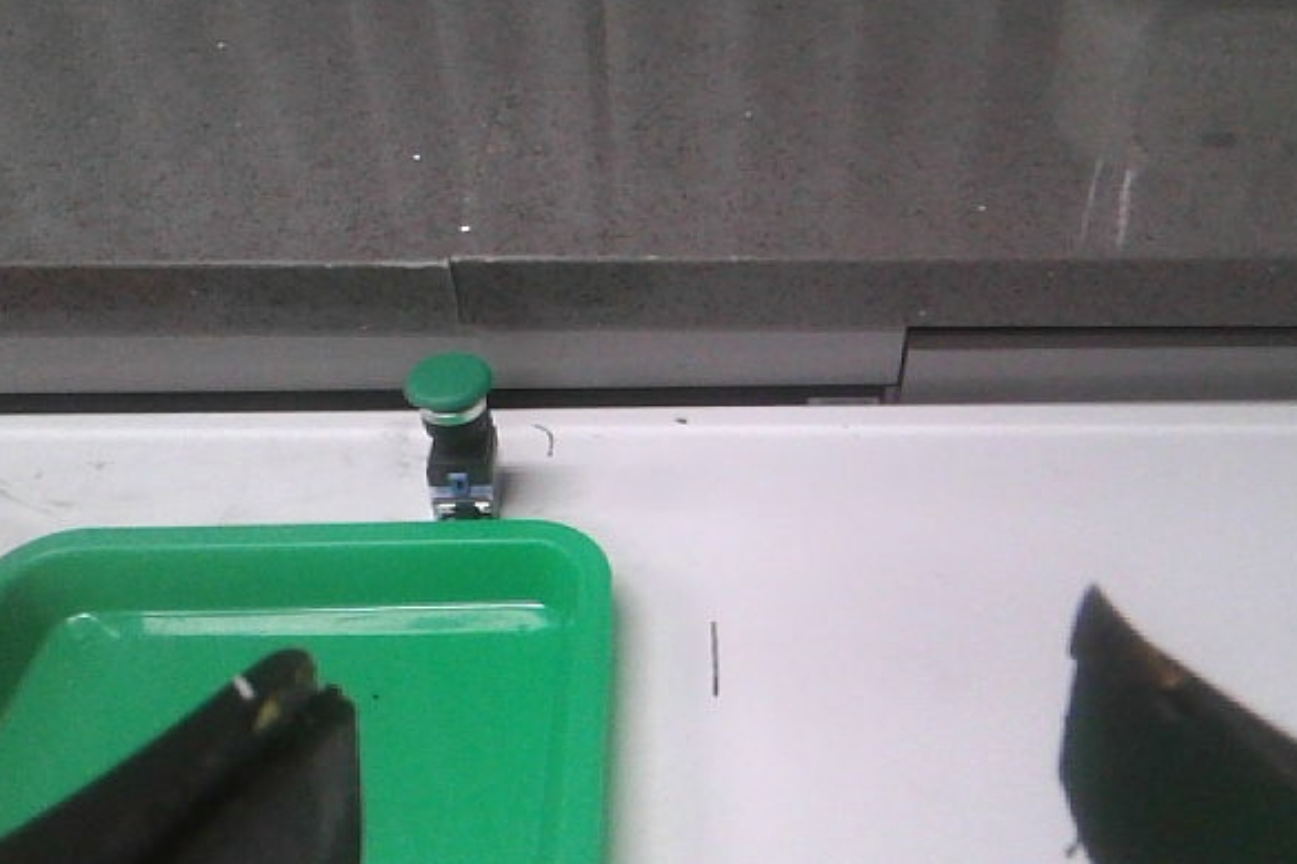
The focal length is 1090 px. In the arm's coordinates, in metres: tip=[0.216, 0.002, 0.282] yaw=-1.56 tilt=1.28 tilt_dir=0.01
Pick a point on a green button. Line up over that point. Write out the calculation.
Green button: at (451, 380)
Going straight down, the gripper lands: below the picture
Offset right in the picture: about -0.111 m
Offset up in the picture: about 0.320 m
Picture right, in the arm's axes = (cos(yaw), sin(yaw)) = (cos(-1.56), sin(-1.56)) = (0.011, -1.000)
Picture up, in the arm's axes = (-sin(yaw), cos(yaw)) = (1.000, 0.011)
Move = offset right * picture right + offset up * picture up = -0.111 * (0.011, -1.000) + 0.320 * (1.000, 0.011) = (0.319, 0.115) m
Target = tip + move = (0.216, 0.002) + (0.319, 0.115) = (0.535, 0.117) m
Distance to move = sqrt(0.319^2 + 0.115^2) = 0.339 m
Lined up before the move (within 0.02 m)? 0.339 >= 0.02, so no
